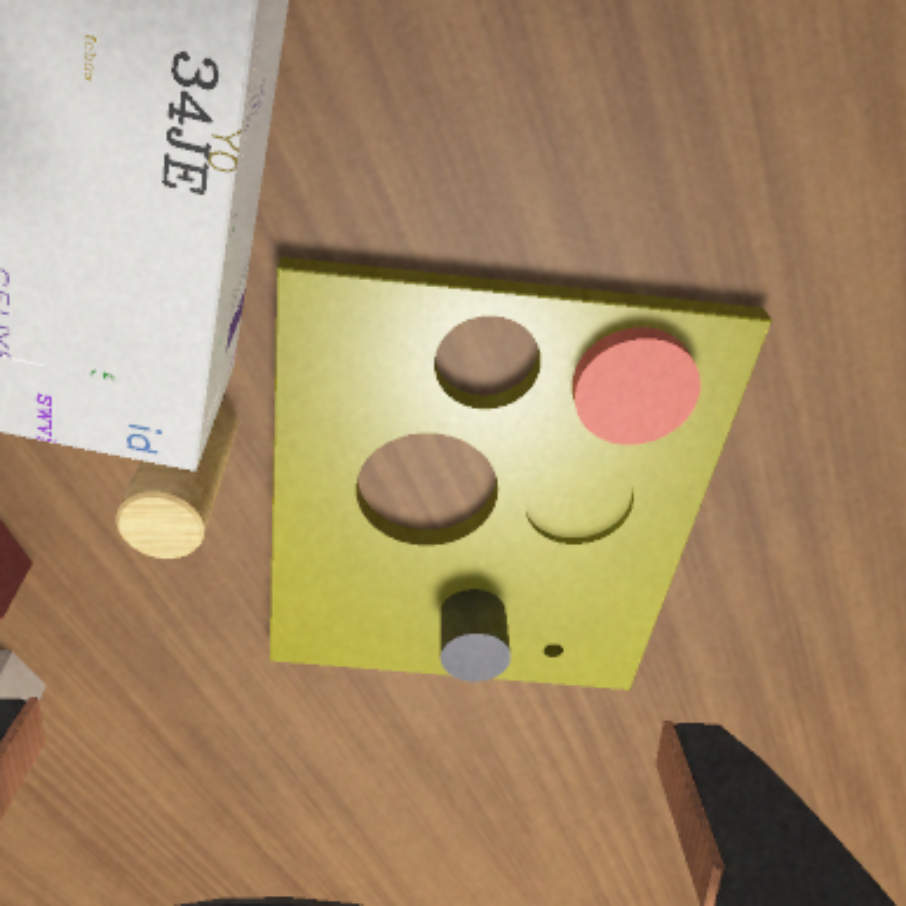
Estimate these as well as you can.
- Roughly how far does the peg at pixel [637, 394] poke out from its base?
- 0.3 inches.
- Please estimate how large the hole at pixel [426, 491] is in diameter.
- 1.9 inches.
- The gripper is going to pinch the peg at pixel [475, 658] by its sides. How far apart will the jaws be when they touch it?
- 1.0 inches.
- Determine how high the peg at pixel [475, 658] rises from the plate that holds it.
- 0.8 inches.
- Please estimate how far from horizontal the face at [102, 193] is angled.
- 0 degrees.
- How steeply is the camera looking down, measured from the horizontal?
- 55 degrees.
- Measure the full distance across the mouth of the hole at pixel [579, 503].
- 1.4 inches.
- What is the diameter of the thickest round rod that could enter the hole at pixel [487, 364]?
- 1.3 inches.
